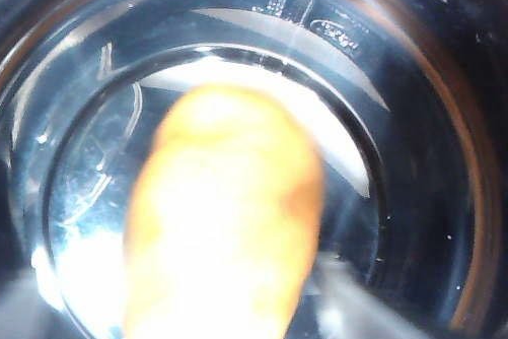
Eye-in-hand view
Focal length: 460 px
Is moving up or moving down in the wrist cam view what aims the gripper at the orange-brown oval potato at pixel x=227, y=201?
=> up
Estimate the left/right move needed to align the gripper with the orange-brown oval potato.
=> right: 1.0 centimeters
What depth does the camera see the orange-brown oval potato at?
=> 12.1 centimeters
